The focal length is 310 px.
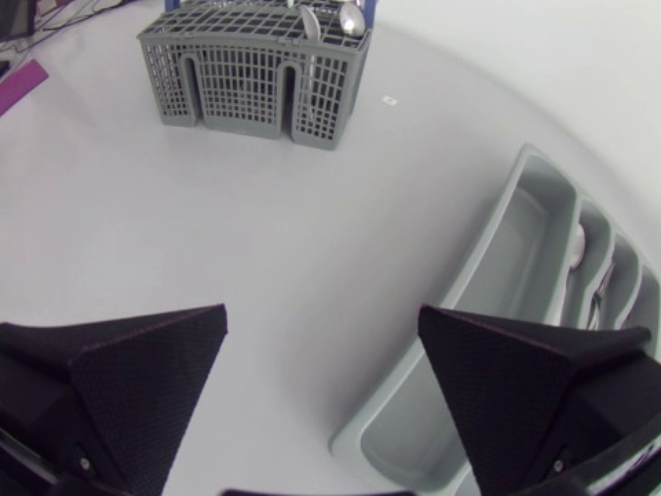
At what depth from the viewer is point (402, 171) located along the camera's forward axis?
0.317m

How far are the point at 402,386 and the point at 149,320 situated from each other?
0.194 meters

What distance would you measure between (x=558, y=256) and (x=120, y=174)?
1.448ft

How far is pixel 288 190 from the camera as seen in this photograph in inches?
11.17

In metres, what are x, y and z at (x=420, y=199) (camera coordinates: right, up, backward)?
(0.090, 0.048, -0.301)

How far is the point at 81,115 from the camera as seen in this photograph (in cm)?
30.7

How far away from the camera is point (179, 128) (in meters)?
0.307

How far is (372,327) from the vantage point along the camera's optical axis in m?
0.233

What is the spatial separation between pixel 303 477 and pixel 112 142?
38.4cm

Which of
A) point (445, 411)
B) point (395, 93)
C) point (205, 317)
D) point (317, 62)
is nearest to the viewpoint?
point (205, 317)

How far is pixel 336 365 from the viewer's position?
21.6cm

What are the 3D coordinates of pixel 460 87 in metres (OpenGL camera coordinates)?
(0.217, 0.263, -0.438)

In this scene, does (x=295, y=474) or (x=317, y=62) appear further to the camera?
(x=317, y=62)

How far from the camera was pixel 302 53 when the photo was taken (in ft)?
0.723

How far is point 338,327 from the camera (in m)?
0.230

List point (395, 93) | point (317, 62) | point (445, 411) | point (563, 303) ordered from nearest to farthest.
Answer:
1. point (445, 411)
2. point (317, 62)
3. point (563, 303)
4. point (395, 93)

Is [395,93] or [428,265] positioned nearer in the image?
[428,265]

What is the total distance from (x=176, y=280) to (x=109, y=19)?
31.55 inches

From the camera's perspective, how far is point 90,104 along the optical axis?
319 mm

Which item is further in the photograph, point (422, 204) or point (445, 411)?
point (422, 204)

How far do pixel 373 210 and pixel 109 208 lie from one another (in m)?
0.257

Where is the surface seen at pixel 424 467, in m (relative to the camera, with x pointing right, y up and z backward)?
(0.068, -0.159, -0.177)

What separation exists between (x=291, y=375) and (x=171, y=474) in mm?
121
